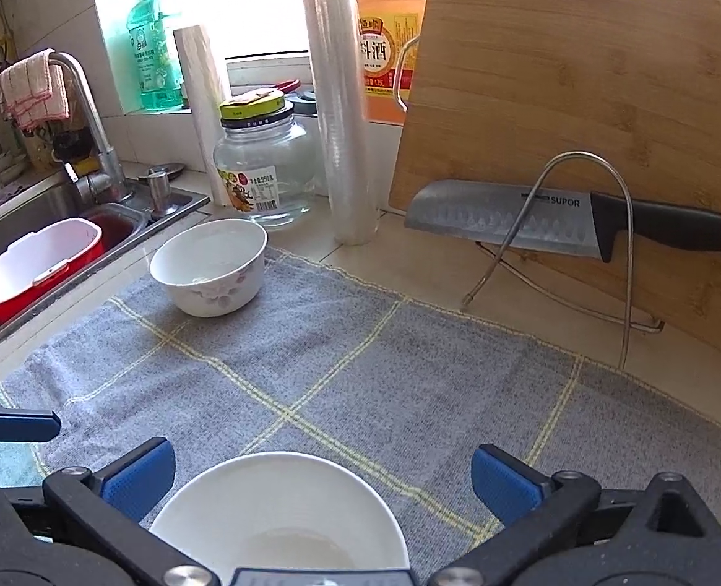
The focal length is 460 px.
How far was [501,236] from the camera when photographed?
349 mm

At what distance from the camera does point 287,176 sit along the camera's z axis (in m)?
0.487

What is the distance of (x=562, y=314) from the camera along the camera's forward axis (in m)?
0.360

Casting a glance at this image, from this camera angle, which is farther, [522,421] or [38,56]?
[38,56]

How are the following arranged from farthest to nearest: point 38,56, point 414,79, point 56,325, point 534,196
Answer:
point 38,56 > point 56,325 > point 414,79 > point 534,196

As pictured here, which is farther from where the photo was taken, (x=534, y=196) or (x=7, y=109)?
(x=7, y=109)

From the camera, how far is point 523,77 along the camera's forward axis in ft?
1.023

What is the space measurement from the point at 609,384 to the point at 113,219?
26.87 inches

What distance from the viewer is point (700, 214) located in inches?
9.04

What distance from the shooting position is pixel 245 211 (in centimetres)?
51.0

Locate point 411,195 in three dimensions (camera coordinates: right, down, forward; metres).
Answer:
(0.046, -0.086, 0.400)

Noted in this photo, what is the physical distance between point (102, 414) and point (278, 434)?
146 mm

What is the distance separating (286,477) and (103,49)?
87.8 centimetres

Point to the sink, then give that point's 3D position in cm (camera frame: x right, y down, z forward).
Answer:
(50, 211), at (-69.7, -20.4, 86.7)

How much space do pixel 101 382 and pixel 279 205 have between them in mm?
269

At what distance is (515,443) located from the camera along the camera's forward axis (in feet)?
0.880

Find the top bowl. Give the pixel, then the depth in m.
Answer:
(279, 515), 0.193 m

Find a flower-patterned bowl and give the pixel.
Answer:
[211,267]

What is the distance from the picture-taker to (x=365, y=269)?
1.435 feet

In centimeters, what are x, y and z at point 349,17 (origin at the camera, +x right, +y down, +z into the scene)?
(-0.5, -24.0, 34.8)
